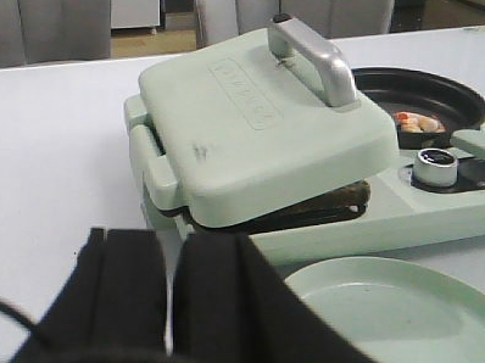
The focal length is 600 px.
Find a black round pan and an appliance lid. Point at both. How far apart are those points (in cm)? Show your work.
Black round pan: pixel (400, 90), depth ≈ 67.7 cm
Appliance lid: pixel (245, 130), depth ≈ 47.2 cm
Difference across the image ≈ 20.3 cm
Depth difference = 67.7 - 47.2 = 20.5 cm
Distance = √(difference across the image² + depth difference²) = √(20.3² + 20.5²) = 28.9 cm
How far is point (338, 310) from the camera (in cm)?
44.5
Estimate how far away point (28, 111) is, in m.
0.779
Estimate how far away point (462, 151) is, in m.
0.554
